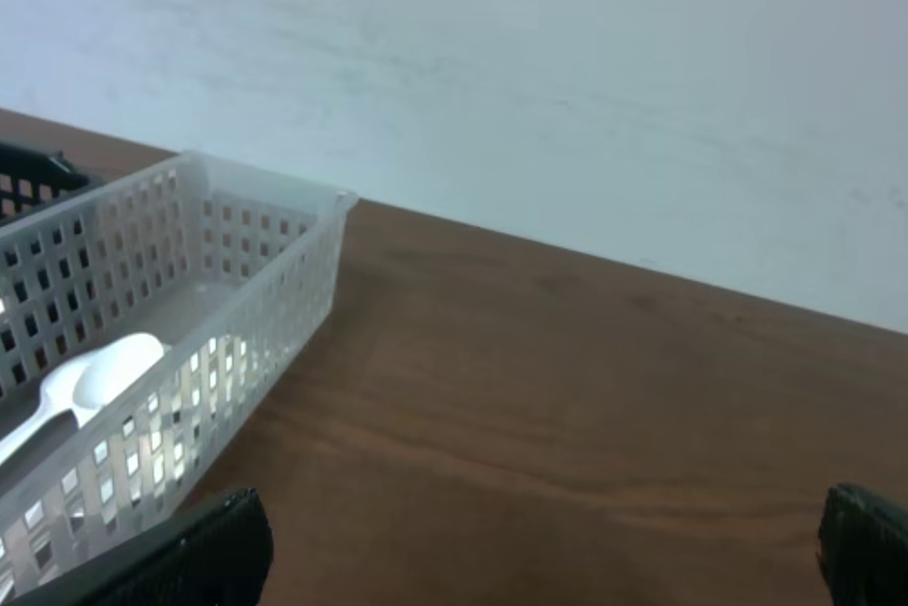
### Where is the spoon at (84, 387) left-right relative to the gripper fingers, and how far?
23.2 cm to the left

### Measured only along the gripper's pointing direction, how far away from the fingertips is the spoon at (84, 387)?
18.4 cm

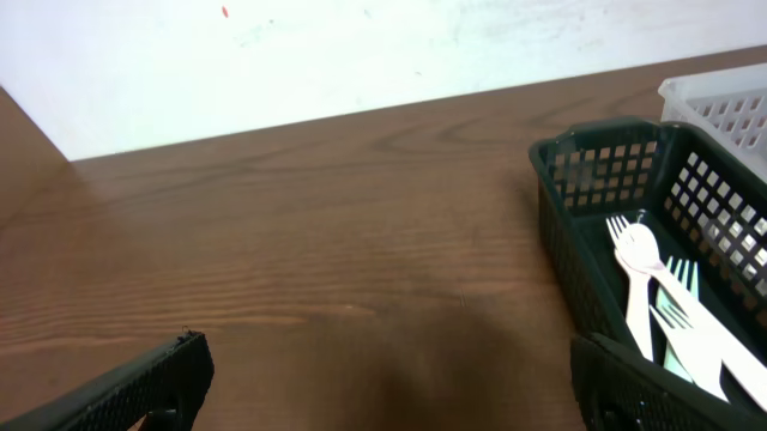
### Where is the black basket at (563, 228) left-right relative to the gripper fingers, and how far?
12.3 cm to the right

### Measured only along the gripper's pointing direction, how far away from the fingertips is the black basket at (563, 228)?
16.6 cm

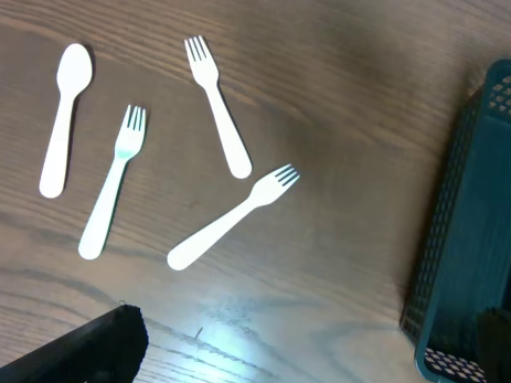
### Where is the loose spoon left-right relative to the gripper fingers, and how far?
25.4 cm to the left

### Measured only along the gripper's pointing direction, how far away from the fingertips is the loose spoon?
29.4 cm

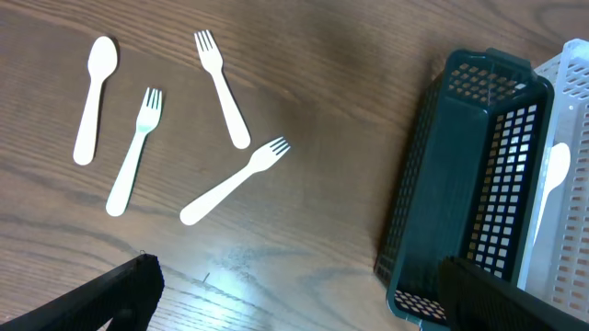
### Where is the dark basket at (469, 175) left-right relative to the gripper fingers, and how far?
23.4 cm to the right

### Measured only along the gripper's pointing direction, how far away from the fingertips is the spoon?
29.6 cm

